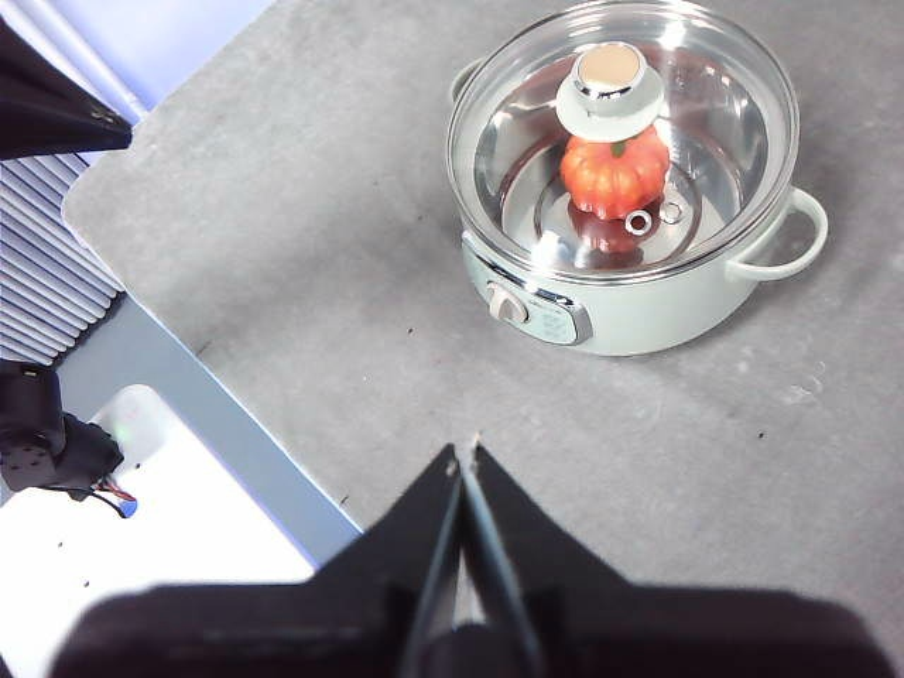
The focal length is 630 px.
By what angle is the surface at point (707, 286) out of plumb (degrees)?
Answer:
2 deg.
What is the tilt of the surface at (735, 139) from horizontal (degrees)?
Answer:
80 deg.
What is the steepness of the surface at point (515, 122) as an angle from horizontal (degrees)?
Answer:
74 deg.
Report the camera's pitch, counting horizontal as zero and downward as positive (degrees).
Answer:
61 deg.
